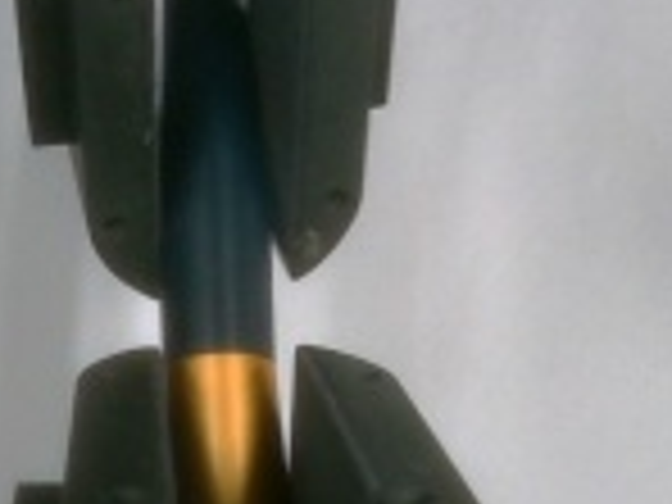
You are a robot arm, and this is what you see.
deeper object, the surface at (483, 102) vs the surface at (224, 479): The surface at (483, 102)
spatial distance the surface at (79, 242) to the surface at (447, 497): 12.2 cm
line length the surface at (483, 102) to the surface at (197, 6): 10.5 cm
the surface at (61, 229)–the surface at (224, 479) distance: 10.3 cm
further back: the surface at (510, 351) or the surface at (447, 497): The surface at (510, 351)
